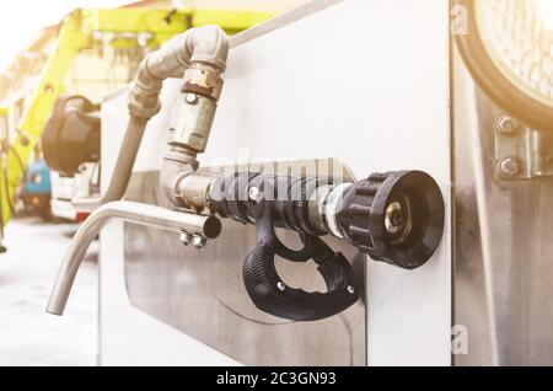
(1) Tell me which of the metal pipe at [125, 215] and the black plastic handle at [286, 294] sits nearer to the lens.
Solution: The black plastic handle.
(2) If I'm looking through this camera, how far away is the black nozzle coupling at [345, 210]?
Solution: I'd estimate 0.857 m.
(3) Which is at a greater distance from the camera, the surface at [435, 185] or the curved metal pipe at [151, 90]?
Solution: The curved metal pipe at [151, 90] is the farther one.
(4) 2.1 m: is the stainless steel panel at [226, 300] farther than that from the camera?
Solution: Nope
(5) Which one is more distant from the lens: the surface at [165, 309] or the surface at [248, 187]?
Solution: The farther one is the surface at [165, 309].
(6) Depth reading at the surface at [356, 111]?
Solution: It's about 0.965 m away.
